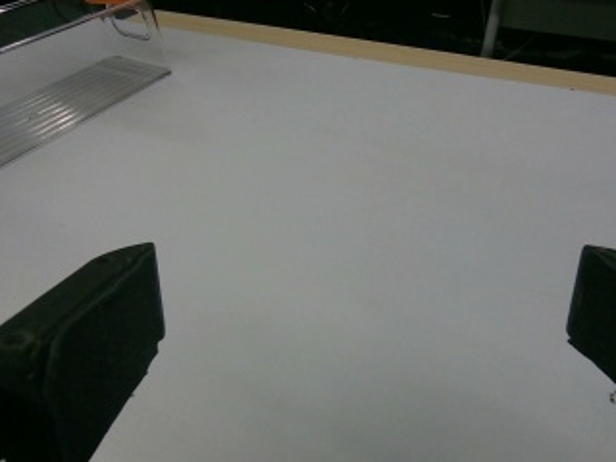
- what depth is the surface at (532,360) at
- Approximately 7.1 in
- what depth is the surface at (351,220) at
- Approximately 9.9 in
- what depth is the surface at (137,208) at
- Approximately 10.9 in
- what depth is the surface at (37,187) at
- Approximately 11.9 in
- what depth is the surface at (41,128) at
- Approximately 14.3 in
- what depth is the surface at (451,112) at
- Approximately 13.0 in
